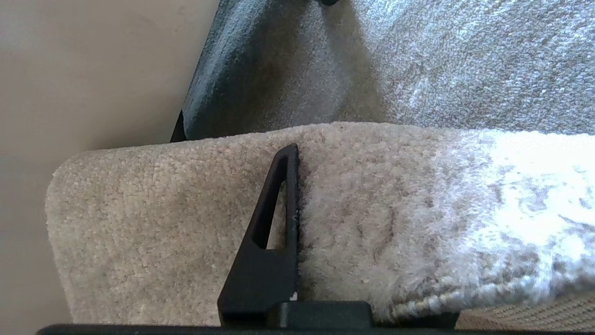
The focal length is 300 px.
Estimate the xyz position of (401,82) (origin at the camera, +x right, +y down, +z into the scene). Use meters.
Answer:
(0.104, -0.087, 0.302)

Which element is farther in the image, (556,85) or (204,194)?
(556,85)

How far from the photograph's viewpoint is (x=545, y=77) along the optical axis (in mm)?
235

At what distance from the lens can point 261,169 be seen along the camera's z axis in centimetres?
14.1

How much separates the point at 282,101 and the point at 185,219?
0.272m

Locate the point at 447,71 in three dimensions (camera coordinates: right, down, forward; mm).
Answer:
(137, -88, 275)

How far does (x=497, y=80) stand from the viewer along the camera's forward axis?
0.827 ft

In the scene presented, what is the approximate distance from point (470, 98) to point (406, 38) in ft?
0.293

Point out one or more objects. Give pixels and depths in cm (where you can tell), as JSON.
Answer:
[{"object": "rug", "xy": [464, 60], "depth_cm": 26.6}, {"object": "floor", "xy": [93, 69]}]

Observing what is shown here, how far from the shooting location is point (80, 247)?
16.1cm

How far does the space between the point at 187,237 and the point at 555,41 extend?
0.299m

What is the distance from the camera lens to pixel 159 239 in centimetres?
15.0

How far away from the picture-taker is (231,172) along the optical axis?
0.469ft

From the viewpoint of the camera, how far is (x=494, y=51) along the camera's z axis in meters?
0.253

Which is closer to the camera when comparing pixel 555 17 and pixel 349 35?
pixel 555 17

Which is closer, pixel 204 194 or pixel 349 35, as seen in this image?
pixel 204 194

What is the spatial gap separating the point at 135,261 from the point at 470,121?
0.274 metres

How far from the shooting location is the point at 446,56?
275 millimetres
